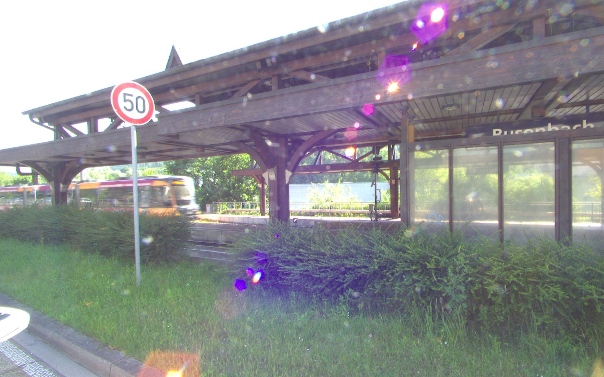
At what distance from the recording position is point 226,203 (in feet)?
88.2

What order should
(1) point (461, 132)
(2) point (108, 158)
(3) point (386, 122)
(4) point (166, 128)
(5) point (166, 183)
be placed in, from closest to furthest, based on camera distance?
(3) point (386, 122), (4) point (166, 128), (1) point (461, 132), (2) point (108, 158), (5) point (166, 183)

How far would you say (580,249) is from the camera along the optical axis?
11.1 ft

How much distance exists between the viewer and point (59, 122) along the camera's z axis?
1156 centimetres

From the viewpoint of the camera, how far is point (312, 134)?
7.10 meters

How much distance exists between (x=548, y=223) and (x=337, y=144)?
4.95 meters

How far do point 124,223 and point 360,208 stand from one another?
18.0m

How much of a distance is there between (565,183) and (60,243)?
974 cm

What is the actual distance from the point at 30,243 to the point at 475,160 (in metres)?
10.3

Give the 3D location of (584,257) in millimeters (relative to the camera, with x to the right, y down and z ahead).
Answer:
(2712, 584, 2973)

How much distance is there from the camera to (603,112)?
14.7 ft

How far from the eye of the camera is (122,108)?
4293mm

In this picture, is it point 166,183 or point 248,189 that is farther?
point 248,189

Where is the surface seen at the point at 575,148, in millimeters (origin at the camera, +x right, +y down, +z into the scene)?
(3246, -526, 3673)

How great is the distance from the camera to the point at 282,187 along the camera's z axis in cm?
719

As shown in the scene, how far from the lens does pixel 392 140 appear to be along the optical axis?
739 centimetres

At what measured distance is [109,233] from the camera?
6.44 metres

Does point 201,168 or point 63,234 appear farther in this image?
point 201,168

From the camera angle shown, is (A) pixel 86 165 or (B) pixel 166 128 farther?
(A) pixel 86 165

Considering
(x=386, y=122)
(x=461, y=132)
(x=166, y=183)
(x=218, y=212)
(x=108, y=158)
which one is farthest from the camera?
(x=218, y=212)

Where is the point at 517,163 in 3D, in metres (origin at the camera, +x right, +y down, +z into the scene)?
(2.74, -0.38, 3.95)

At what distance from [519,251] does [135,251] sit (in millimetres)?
6262

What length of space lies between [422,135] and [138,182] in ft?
72.3
